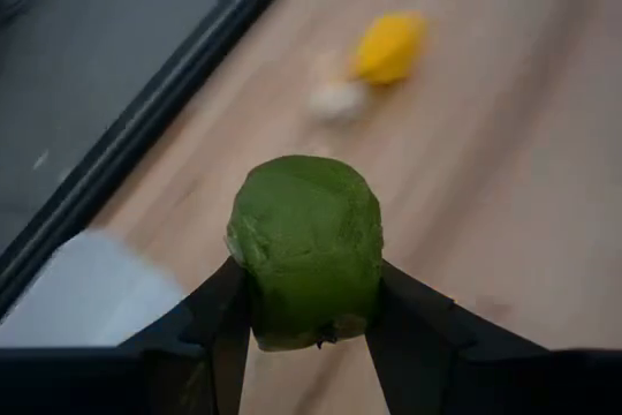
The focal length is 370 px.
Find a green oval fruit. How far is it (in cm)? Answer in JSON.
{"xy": [304, 232], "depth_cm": 8.5}
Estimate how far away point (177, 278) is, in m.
0.297
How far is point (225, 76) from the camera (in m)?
0.369
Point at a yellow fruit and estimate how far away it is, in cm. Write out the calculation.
Location: (389, 50)
Opposite edges: (366, 33), (415, 59)
Size in pixels = sqrt((415 - 366)^2 + (59 - 33)^2) = 55 px
True size ≈ 4.4 cm
Distance = focal length * true size / size in pixels = 370 * 4.4 / 55 = 29.6 cm
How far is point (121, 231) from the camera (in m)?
0.327
